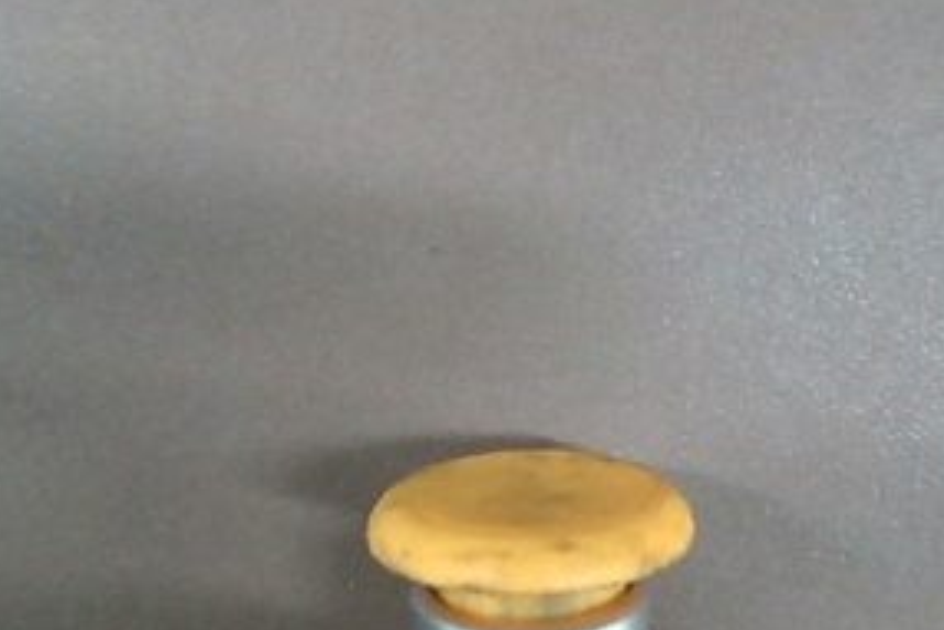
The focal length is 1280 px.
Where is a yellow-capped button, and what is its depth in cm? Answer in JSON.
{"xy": [529, 532], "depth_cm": 14.4}
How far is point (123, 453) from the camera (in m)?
0.177
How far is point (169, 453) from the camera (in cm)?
17.7
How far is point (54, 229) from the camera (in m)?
0.176
